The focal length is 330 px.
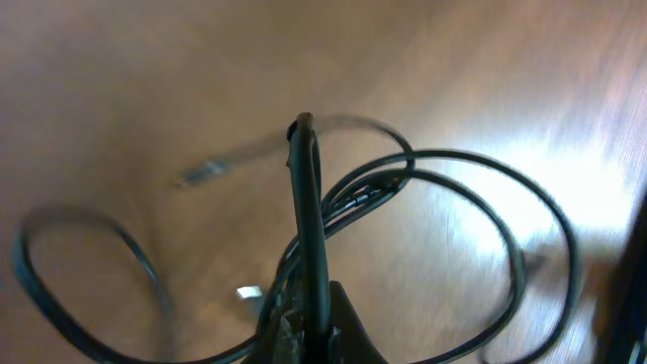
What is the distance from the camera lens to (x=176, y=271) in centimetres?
25.7

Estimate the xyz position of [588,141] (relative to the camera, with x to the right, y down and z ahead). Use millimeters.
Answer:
(289, -45, 354)

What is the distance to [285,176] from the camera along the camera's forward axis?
0.290 m

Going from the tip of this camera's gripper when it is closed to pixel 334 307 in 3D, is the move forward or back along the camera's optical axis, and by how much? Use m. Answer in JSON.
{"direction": "back", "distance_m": 0.019}

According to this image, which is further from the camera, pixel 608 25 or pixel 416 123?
pixel 608 25

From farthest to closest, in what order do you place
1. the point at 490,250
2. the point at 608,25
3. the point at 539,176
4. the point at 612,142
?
the point at 608,25 → the point at 612,142 → the point at 539,176 → the point at 490,250

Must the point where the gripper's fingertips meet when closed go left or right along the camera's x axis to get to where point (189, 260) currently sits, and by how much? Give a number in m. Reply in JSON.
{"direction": "left", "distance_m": 0.106}

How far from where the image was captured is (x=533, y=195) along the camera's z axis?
1.072 feet

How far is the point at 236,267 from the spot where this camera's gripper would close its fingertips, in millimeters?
187

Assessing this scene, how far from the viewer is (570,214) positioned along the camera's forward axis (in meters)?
0.330

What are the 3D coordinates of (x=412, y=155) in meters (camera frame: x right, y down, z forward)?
(0.085, -0.026, 0.315)

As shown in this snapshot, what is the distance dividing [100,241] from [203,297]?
91 millimetres

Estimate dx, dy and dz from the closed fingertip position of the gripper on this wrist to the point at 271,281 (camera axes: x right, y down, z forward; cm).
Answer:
(-4.2, 4.7, 17.2)

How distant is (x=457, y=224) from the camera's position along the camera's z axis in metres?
0.306

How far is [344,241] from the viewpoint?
28.5cm

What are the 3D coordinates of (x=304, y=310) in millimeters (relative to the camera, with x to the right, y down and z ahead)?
(-4, 29, 74)

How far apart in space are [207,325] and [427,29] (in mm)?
354

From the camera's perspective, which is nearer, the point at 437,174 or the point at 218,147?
the point at 218,147

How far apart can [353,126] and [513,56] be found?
0.689 ft

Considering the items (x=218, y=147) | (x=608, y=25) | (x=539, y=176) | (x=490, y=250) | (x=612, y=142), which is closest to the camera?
(x=218, y=147)

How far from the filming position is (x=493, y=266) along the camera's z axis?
30.3 cm

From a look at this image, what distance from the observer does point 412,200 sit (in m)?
0.304

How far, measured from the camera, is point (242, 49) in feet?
1.017

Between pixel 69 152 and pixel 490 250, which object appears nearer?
pixel 69 152

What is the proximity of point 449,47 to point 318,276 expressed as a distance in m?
0.347

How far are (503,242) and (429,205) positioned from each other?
0.081 meters

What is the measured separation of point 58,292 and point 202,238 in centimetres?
10.8
